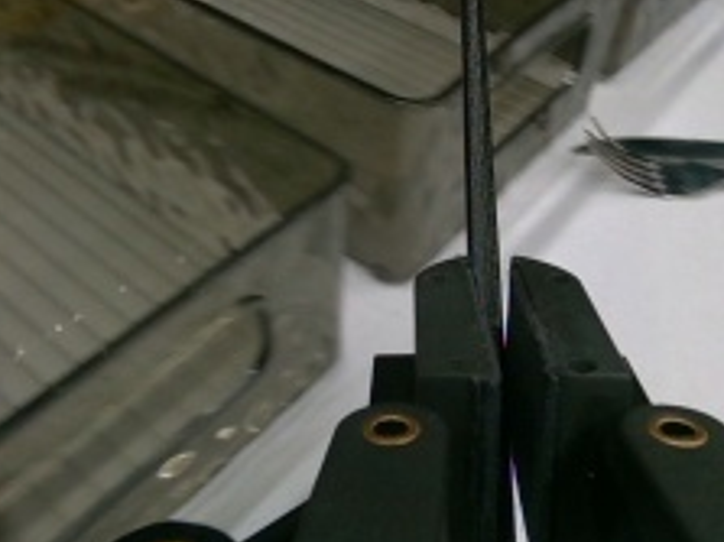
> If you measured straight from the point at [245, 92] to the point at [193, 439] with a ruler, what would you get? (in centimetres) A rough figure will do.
Just about 11 cm.
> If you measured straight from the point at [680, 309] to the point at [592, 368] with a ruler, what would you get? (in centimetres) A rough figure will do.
Just about 19 cm.
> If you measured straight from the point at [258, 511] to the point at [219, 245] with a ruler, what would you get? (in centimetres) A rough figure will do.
Just about 10 cm.
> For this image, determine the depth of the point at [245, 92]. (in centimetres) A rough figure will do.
About 23 cm from the camera.
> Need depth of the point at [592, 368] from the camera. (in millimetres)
76 mm, roughly.
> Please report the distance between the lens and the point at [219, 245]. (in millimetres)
It's roughly 251 mm from the lens.
